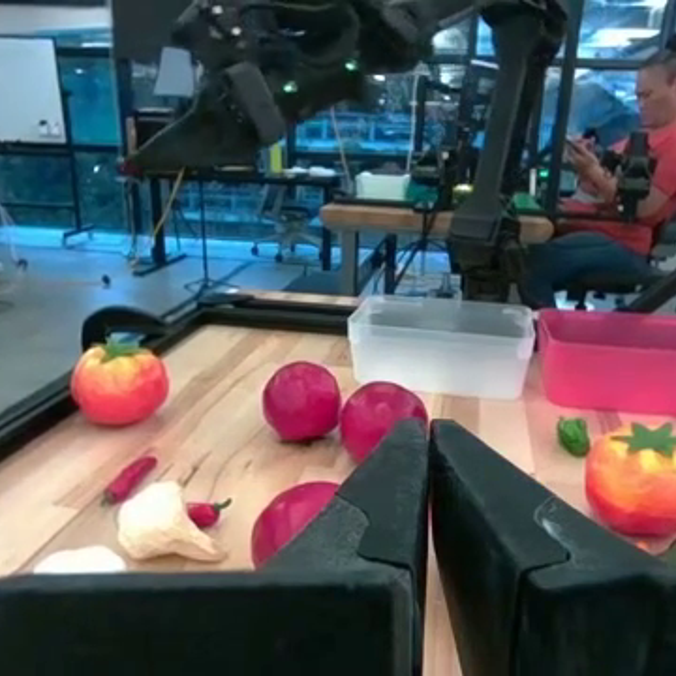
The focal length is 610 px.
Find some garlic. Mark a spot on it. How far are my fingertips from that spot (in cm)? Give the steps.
Where the fingertips would meet: pixel (426, 451), depth: about 11.0 cm
Garlic: pixel (158, 532), depth: about 35.1 cm
Ahead = object depth - fingertip depth = 35.1 - 11.0 = 24.1 cm
Right of the fingertips: about -13.3 cm
Down from the fingertips: about 9.0 cm
Straight-line distance = sqrt(ahead^2 + right^2 + down^2) = sqrt(24.1^2 + (-13.3)^2 + 9.0^2) = 29.0 cm
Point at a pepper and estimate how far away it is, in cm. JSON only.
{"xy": [136, 470], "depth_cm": 44.3}
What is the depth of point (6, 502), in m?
0.411
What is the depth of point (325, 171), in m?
3.741
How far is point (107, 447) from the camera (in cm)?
48.6
